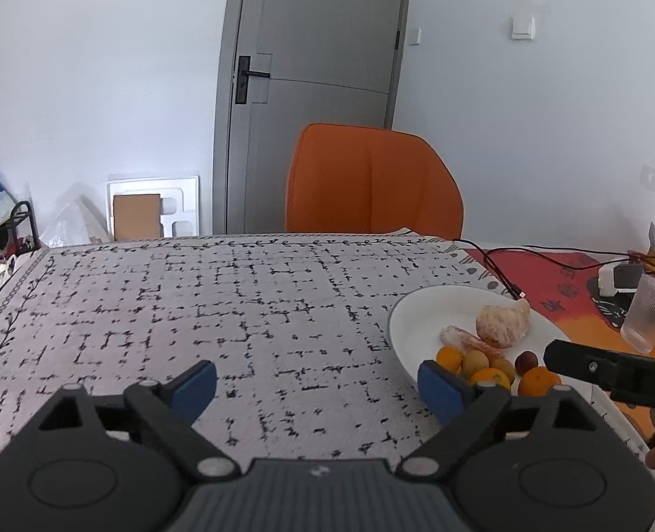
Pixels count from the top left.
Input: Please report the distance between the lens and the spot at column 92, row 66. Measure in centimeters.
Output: about 111.7 centimeters
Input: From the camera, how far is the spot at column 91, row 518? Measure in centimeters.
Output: about 3.5 centimeters
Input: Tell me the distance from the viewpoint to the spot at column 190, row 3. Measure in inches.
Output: about 44.9 inches
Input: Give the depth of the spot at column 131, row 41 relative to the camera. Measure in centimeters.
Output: about 113.5 centimeters
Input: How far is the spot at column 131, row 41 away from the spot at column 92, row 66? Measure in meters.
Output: about 0.211 meters
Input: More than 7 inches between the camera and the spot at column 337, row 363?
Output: yes
